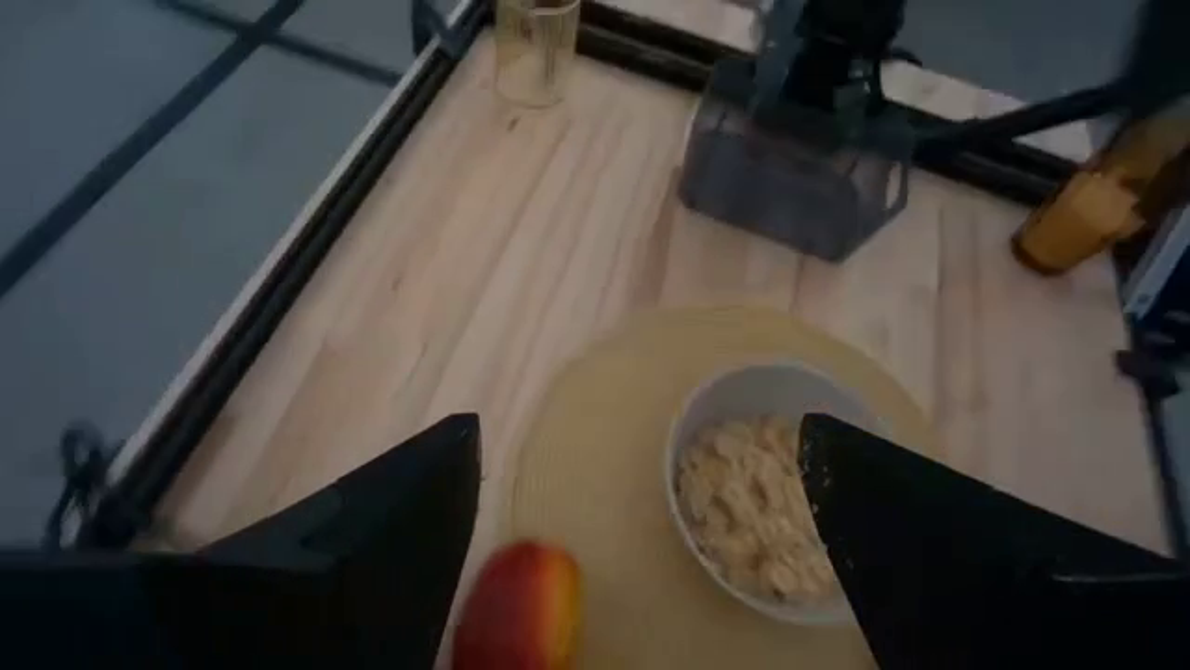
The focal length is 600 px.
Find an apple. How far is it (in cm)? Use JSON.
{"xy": [517, 605], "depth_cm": 32.2}
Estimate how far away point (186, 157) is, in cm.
157.4
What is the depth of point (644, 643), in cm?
38.4
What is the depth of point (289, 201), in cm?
155.0
